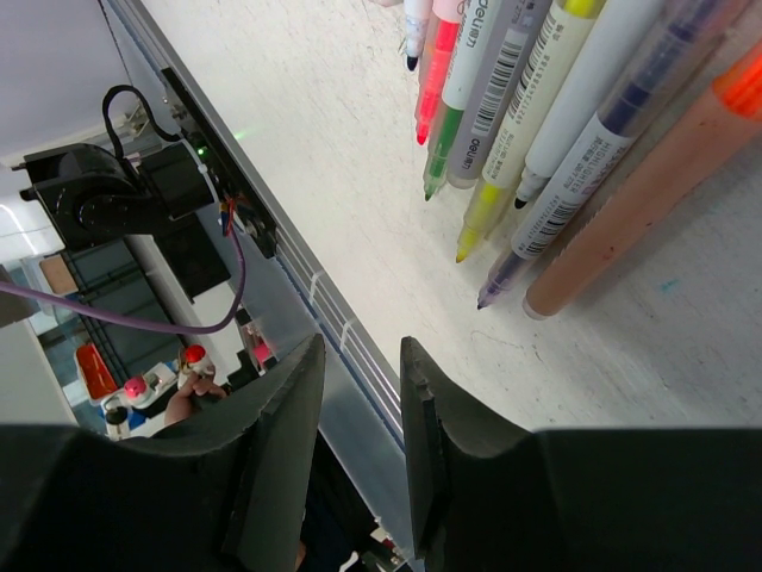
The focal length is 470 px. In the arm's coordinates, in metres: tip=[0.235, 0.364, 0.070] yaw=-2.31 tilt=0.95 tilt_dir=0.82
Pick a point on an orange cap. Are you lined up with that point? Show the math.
Orange cap: at (739, 86)
Where the gripper would land if it went straight down: (485, 273)
Error right in the image ≈ 0.045 m
Error up in the image ≈ 0.091 m
Image right, in the arm's axes = (cos(yaw), sin(yaw)) = (cos(-2.31), sin(-2.31)) = (-0.674, -0.739)
Image up, in the arm's axes = (-sin(yaw), cos(yaw)) = (0.739, -0.674)
Move = error right × image right + error up × image up = 0.045 × (-0.674, -0.739) + 0.091 × (0.739, -0.674) = (0.037, -0.095) m
Goal = tip + move = (0.235, 0.364) + (0.037, -0.095) = (0.272, 0.269) m
Distance to move = √(0.037² + (-0.095)²) = 0.102 m
Lined up (within 0.02 m)? 0.102 ≥ 0.02, so no
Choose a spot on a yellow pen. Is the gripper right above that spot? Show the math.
Yellow pen: at (569, 20)
Where the gripper would land if it went straight down: (485, 273)
Error right in the image ≈ 0.013 m
Error up in the image ≈ 0.091 m
Image right, in the arm's axes = (cos(yaw), sin(yaw)) = (cos(-2.31), sin(-2.31)) = (-0.674, -0.739)
Image up, in the arm's axes = (-sin(yaw), cos(yaw)) = (0.739, -0.674)
Move = error right × image right + error up × image up = 0.013 × (-0.674, -0.739) + 0.091 × (0.739, -0.674) = (0.058, -0.071) m
Goal = tip + move = (0.235, 0.364) + (0.058, -0.071) = (0.293, 0.293) m
Distance to move = √(0.058² + (-0.071)²) = 0.092 m
Lined up (within 0.02 m)? 0.092 ≥ 0.02, so no
